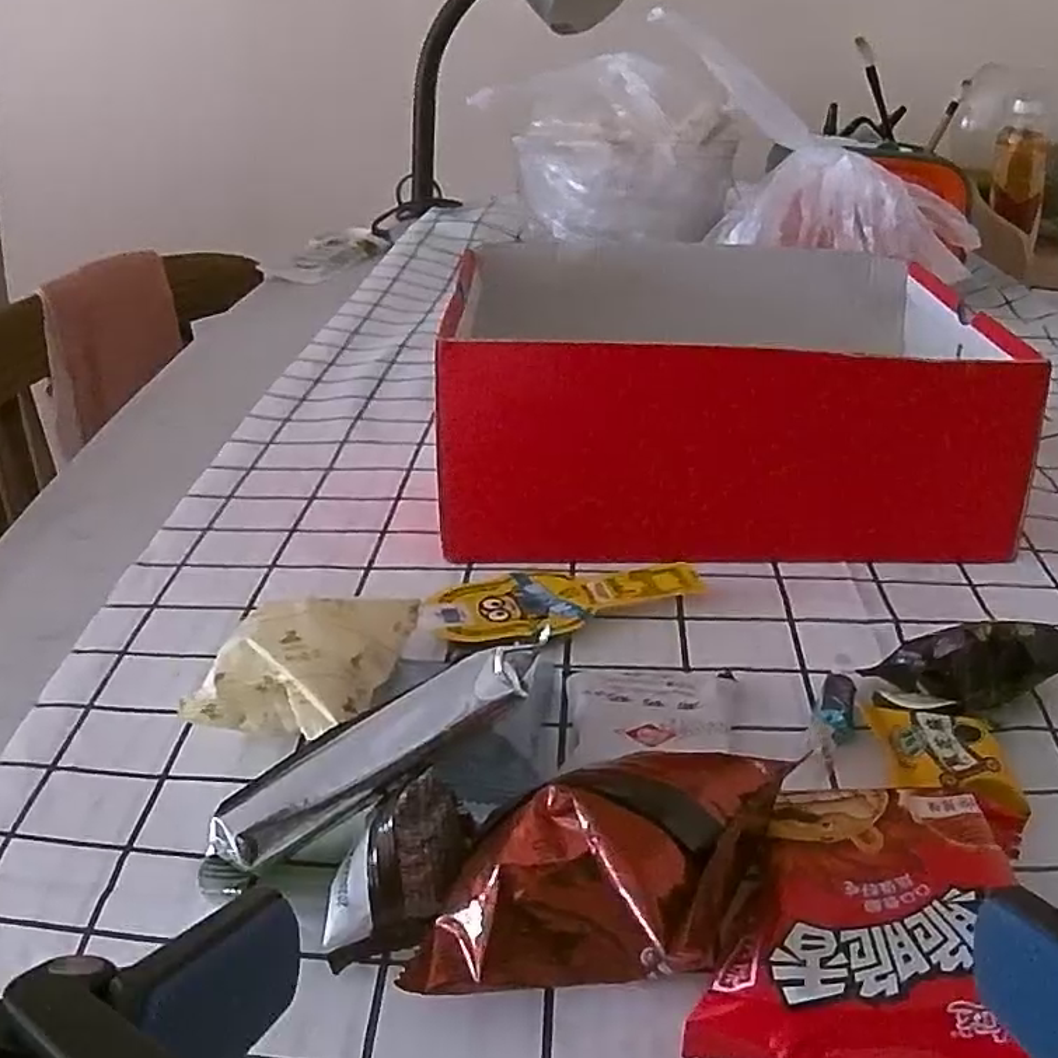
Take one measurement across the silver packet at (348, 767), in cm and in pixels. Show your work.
Real size ~ 11.0 cm
Endpoints: (209, 850), (538, 655)
Size in the image = sqrt((538 - 209)**2 + (850 - 655)**2) = 382 px
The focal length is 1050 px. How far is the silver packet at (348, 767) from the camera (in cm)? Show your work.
Depth = focal length * real size / size in the image = 1050 * 11.0 / 382 = 30.2 cm
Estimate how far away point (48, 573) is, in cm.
45.8
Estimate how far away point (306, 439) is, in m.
0.60
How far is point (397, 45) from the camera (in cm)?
110.2
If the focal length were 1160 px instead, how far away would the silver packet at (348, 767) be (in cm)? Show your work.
Depth = focal length * real size / size in the image = 1160 * 11.0 / 382 = 33.4 cm
